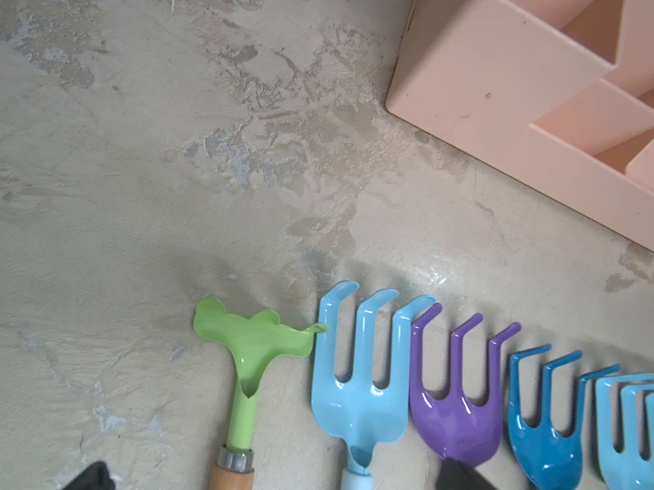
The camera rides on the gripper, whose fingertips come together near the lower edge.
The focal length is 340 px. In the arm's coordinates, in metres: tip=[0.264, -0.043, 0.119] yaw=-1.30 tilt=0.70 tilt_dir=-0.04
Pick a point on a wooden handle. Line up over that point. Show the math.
Wooden handle: at (231, 487)
Where the gripper would land: (240, 422)
Gap right in the image ≈ -0.005 m
Gap up in the image ≈ -0.028 m
Image right, in the arm's axes = (cos(yaw), sin(yaw)) = (cos(-1.30), sin(-1.30)) = (0.267, -0.964)
Image up, in the arm's axes = (-sin(yaw), cos(yaw)) = (0.964, 0.267)
Move = gap right * image right + gap up * image up = -0.005 * (0.267, -0.964) + (-0.028) * (0.964, 0.267) = (-0.028, -0.003) m
New position = tip + move = (0.264, -0.043) + (-0.028, -0.003) = (0.236, -0.046) m
Length of the move = sqrt((-0.028)^2 + (-0.003)^2) = 0.028 m
Lined up already (within 0.02 m)? 0.028 >= 0.02, so no
